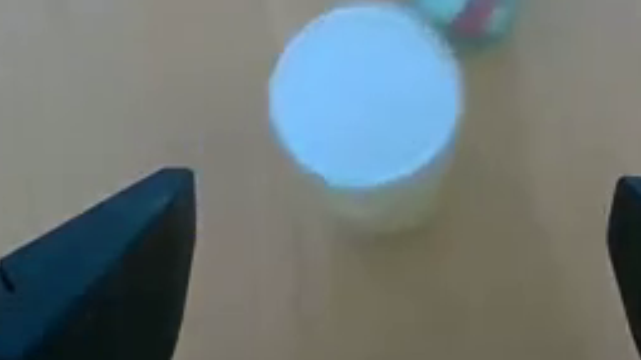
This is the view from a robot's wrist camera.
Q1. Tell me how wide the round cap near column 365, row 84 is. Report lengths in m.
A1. approx. 0.027 m

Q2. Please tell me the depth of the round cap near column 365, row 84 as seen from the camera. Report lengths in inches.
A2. approx. 4.5 in

